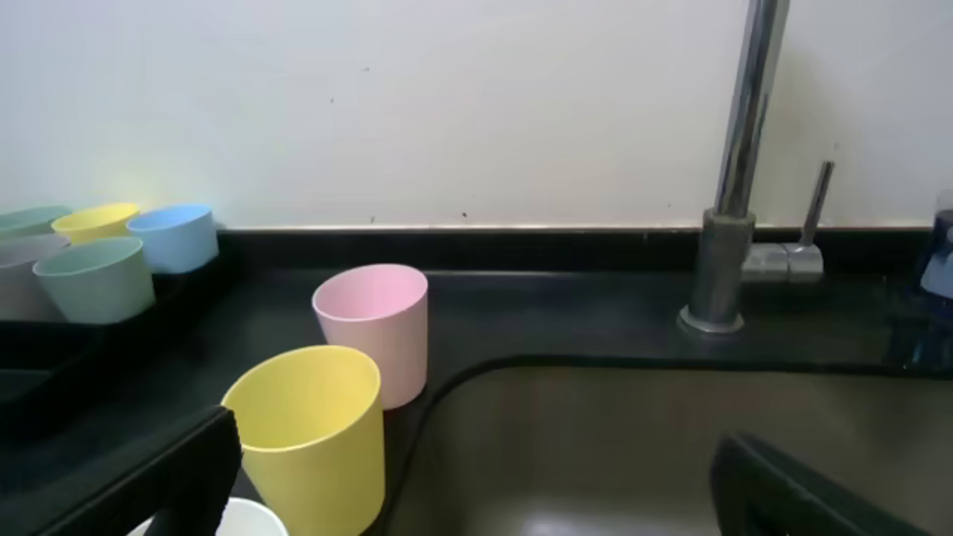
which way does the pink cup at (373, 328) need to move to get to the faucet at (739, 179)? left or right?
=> right
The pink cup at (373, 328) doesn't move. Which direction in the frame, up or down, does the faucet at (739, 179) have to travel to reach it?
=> down
